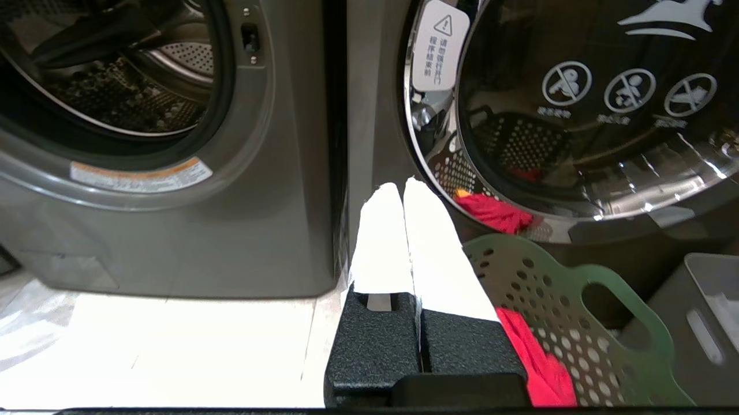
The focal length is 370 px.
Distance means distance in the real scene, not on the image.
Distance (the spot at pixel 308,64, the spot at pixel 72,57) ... 609mm
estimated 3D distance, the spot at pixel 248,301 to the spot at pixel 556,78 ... 719mm
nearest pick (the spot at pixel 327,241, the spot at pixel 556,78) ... the spot at pixel 556,78
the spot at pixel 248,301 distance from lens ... 821mm
